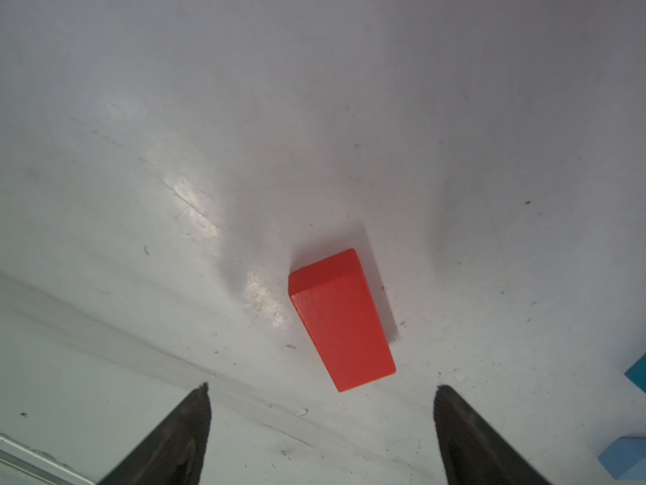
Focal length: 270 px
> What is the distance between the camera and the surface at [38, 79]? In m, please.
Approximately 0.090 meters
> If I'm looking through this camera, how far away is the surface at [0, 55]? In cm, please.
Approximately 8.5 centimeters
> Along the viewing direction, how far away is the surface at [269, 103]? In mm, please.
Approximately 111 millimeters
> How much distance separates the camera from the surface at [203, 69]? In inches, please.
Approximately 4.0 inches
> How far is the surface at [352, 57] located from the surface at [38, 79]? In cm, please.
Approximately 11.5 centimeters
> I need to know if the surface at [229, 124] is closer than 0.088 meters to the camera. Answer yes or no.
No
